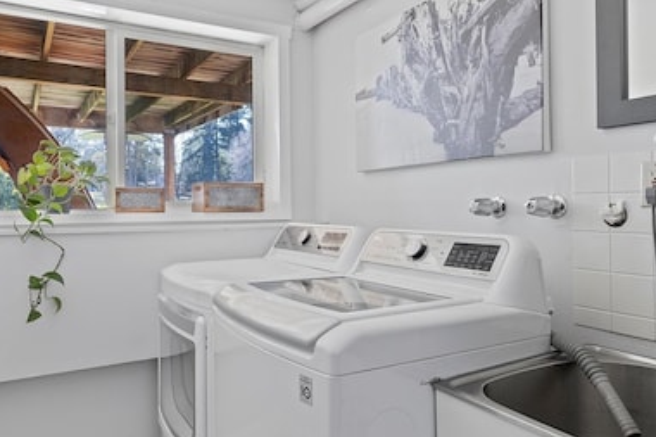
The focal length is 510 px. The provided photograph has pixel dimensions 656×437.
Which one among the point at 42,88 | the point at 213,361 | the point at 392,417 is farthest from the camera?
the point at 42,88

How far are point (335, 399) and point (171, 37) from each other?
82.1 inches

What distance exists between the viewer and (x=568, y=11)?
1.57 m

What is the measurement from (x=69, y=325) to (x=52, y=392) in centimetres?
32

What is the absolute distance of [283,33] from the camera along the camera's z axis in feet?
8.69

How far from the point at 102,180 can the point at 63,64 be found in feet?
1.99

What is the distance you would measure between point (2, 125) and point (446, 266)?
1.98 meters

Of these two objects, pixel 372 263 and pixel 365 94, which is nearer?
pixel 372 263

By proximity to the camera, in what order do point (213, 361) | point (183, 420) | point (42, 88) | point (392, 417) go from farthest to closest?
point (42, 88)
point (183, 420)
point (213, 361)
point (392, 417)

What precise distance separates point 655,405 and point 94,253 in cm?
196

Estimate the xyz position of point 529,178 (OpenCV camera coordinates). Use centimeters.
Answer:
(65, -13, 169)

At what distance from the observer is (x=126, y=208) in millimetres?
2315

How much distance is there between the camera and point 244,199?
8.59 feet

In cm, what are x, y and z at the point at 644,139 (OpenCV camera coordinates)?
(83, -21, 139)

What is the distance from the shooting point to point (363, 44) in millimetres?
2352

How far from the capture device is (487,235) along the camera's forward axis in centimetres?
150

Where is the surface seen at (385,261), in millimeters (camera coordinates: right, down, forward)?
(194, 145, 1767)

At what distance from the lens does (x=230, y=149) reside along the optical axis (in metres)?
2.73

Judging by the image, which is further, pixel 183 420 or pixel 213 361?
pixel 183 420

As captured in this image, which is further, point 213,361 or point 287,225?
point 287,225

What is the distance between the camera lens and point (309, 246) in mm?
2186

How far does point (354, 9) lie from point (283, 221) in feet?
3.63

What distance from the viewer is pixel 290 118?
8.86 feet
